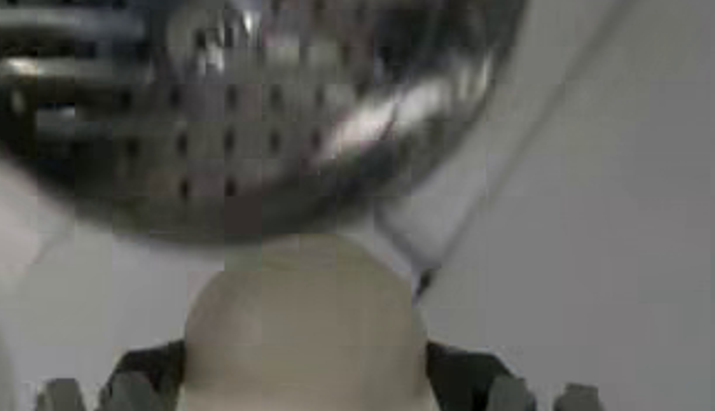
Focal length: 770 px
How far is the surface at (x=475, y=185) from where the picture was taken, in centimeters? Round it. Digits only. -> 64
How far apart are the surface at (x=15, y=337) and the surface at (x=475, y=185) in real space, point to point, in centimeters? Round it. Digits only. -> 37
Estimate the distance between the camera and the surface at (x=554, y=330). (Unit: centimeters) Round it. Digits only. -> 69
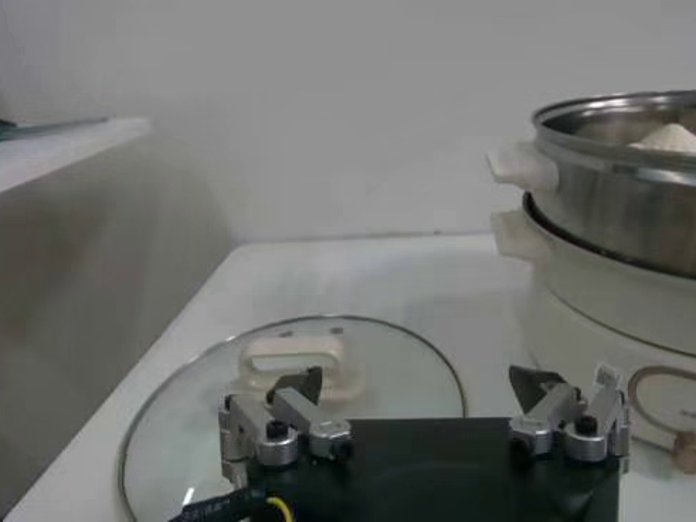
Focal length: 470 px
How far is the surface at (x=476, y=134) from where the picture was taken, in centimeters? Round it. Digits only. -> 65
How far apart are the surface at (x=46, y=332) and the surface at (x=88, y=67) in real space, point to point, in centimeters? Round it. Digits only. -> 50
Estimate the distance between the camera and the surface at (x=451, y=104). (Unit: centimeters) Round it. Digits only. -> 64
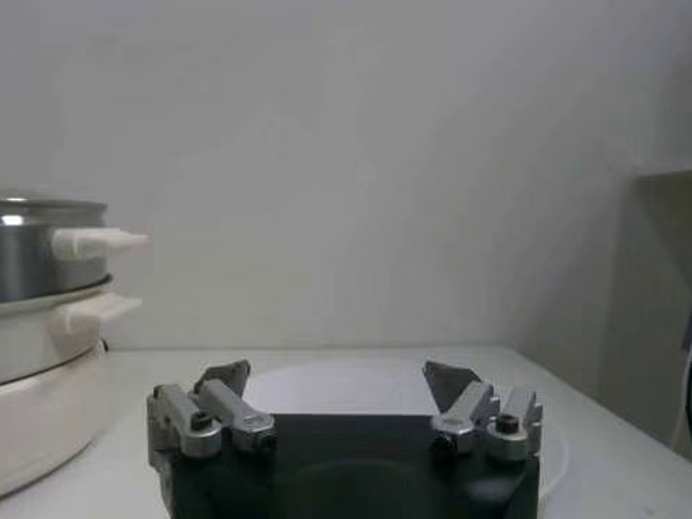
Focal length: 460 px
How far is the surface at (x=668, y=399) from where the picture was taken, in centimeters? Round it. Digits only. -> 83
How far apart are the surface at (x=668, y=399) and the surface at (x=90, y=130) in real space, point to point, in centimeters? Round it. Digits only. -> 106
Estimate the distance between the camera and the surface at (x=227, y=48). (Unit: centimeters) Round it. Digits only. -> 68
